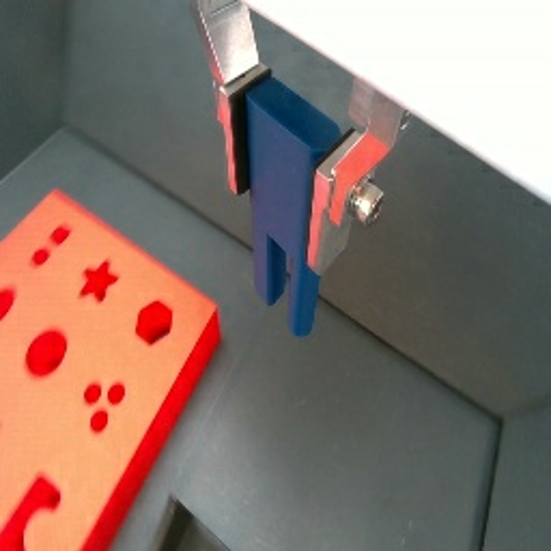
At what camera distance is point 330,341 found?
365mm

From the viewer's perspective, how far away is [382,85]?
0.076 metres

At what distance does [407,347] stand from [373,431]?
7.6 cm

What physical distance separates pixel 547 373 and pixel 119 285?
1.336 feet

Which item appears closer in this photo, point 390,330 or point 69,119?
point 390,330

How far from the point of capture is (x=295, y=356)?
1.170 ft

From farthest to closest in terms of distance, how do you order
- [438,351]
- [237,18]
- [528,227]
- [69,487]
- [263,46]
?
[263,46] → [438,351] → [528,227] → [69,487] → [237,18]

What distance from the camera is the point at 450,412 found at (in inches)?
13.15

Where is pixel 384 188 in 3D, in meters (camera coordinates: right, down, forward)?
(0.117, -0.066, 0.340)

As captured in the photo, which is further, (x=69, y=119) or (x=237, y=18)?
(x=69, y=119)

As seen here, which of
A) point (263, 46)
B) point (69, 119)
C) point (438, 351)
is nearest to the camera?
point (438, 351)

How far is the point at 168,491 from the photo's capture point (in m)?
0.298

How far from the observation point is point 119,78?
1.484 feet

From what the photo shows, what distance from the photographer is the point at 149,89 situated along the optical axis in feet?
1.427

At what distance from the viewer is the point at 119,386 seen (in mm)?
287

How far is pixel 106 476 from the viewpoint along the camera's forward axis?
0.840 feet

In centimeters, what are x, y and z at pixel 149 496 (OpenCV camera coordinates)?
(-10.6, 14.7, 29.5)

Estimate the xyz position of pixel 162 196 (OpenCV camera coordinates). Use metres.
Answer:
(-0.142, -0.079, 0.448)

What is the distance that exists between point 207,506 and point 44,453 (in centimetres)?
13.6

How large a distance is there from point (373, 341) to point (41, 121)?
0.506 metres

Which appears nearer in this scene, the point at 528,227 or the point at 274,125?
the point at 274,125

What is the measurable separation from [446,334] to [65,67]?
0.568m

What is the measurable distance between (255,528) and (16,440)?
0.662 ft
